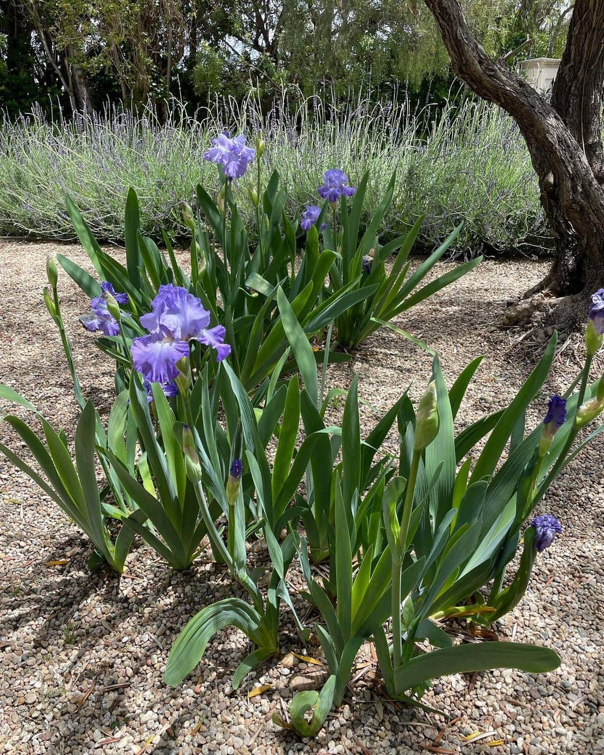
### Let me know the length of the unopened flower bud at pixel <426, 419>. Answer in a sentence.
That's around 0.073 m.

### Of the iris flower stalk at pixel <206, 514> and the unopened flower bud at pixel <426, 419>, which is a longer way from the camera? Answer in a sentence.
That would be the iris flower stalk.

### please estimate depth for the flower stem at pixel <399, 560>
Tell me briefly.
Approximately 0.925 m.

### Hey, how wide's the flower stem at pixel <399, 560>? Tell me briefly.
roughly 0.012 m

### Is the unopened flower bud at pixel <426, 419> small enough across to fit a 0.043 m opening?
yes

